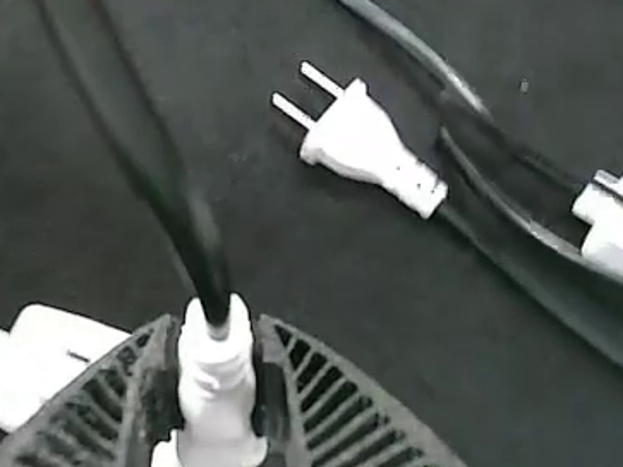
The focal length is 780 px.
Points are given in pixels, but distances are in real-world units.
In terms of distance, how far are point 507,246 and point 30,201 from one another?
132mm

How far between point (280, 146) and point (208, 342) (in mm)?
115

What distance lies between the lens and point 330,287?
8.16 inches

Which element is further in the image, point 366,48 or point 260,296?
point 366,48

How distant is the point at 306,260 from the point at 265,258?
0.011m

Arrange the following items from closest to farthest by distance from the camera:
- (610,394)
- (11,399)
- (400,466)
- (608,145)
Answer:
1. (400,466)
2. (11,399)
3. (610,394)
4. (608,145)

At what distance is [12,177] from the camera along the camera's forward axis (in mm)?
216

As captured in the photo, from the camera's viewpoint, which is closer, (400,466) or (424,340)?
(400,466)

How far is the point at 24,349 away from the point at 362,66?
0.126 m

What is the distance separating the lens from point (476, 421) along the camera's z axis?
19.5 cm

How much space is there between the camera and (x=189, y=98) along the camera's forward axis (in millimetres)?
229

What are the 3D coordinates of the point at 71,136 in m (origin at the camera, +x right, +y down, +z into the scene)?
(-0.069, -0.028, 0.222)

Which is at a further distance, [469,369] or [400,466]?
[469,369]

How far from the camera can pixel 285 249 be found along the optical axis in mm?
211

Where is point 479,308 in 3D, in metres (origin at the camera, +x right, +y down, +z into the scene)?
(0.044, 0.020, 0.207)

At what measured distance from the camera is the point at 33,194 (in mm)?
214

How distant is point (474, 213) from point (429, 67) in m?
0.048

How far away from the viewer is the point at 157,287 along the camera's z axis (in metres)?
0.205

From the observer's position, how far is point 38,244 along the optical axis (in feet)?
0.684

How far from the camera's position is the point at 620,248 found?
0.205 m

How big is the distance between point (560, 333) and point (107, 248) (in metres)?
0.122

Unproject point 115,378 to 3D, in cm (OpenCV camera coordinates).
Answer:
(-2.8, 2.1, 11.2)

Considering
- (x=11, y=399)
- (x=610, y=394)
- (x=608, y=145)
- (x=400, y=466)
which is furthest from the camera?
(x=608, y=145)
